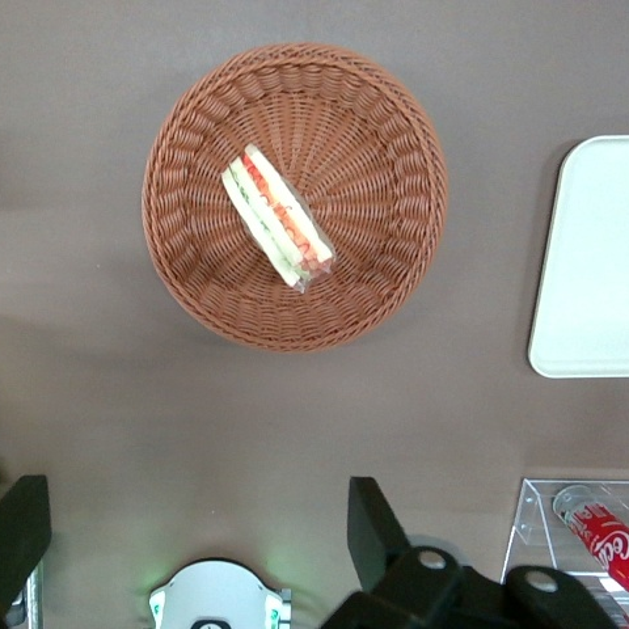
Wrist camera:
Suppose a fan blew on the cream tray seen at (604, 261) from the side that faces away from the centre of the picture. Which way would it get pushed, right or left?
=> Left
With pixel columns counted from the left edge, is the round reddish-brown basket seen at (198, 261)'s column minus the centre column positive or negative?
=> Negative
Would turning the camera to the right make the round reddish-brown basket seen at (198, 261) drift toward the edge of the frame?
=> Yes
